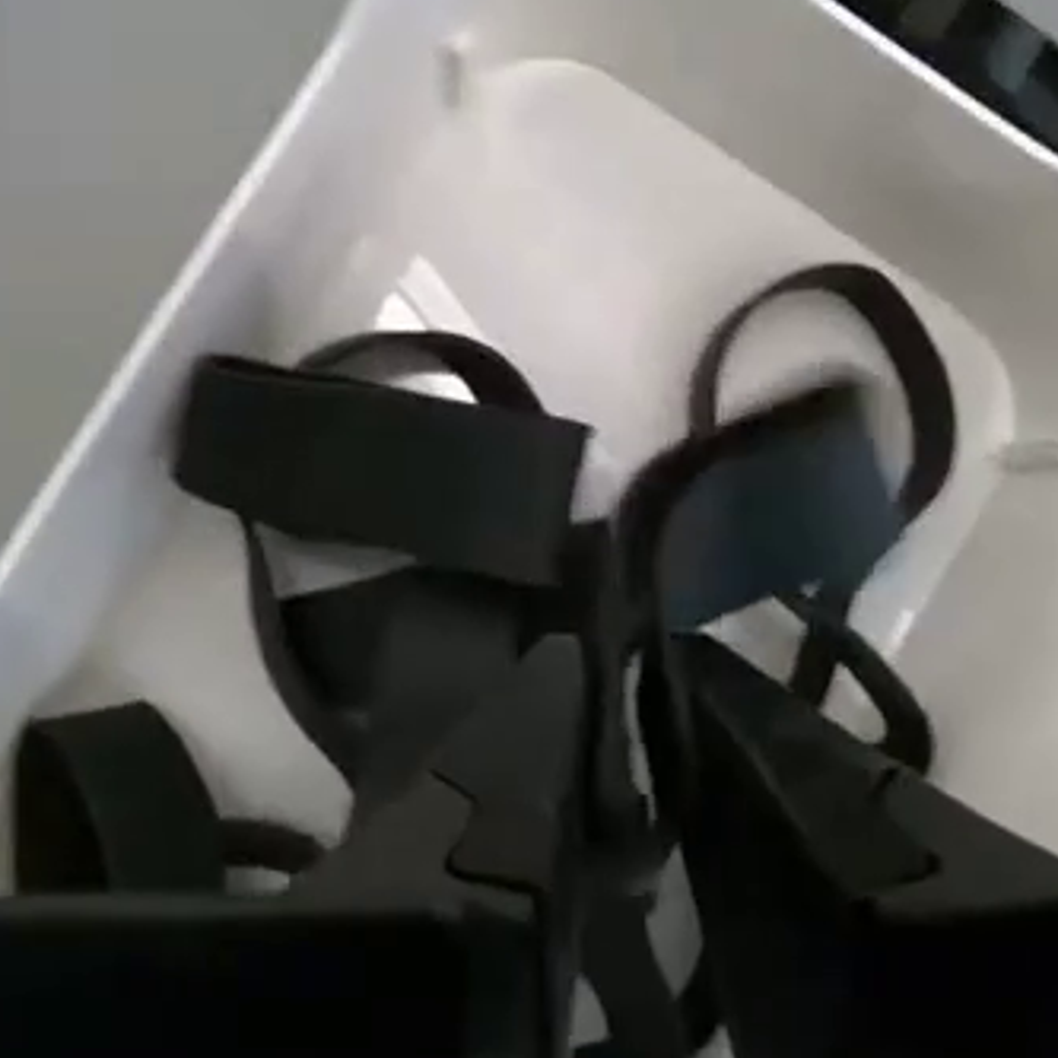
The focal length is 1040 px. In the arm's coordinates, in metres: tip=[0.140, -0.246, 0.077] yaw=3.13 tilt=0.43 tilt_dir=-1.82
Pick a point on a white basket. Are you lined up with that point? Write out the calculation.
White basket: at (598, 131)
Spot straight below the gripper: (550, 633)
Offset right in the image: about 0.008 m
Offset up in the image: about 0.090 m
Image right, in the arm's axes = (cos(yaw), sin(yaw)) = (cos(3.13), sin(3.13)) = (-1.000, 0.012)
Image up, in the arm's axes = (-sin(yaw), cos(yaw)) = (-0.012, -1.000)
Move = offset right * image right + offset up * image up = 0.008 * (-1.000, 0.012) + 0.090 * (-0.012, -1.000) = (-0.009, -0.090) m
Goal = tip + move = (0.140, -0.246) + (-0.009, -0.090) = (0.131, -0.336) m
Distance to move = sqrt((-0.009)^2 + (-0.090)^2) = 0.090 m
Lined up (within 0.02 m)? 0.090 >= 0.02, so no
